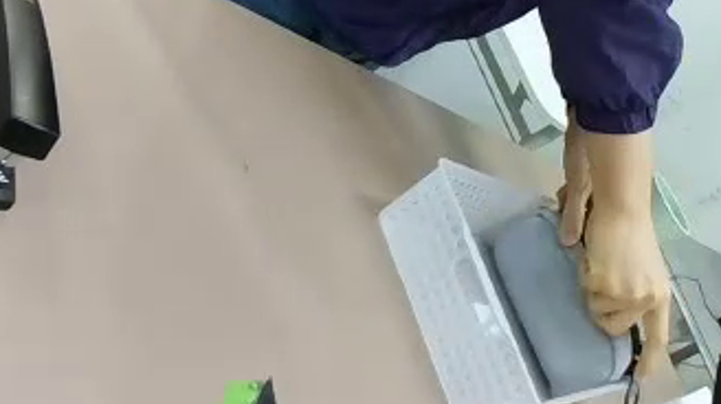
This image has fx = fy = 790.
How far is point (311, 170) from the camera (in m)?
0.607
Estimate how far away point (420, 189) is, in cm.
64.2
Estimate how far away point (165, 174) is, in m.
0.462
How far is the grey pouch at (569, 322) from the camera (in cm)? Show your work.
Actual span ≈ 18.2 cm
Edge pixels: (521, 219), (598, 384)
Span in pixels = √((598 - 521)² + (384 - 219)²) = 182 px
Depth = focal length · actual span / span in pixels = 790 · 18.2 / 182 = 79.0 cm
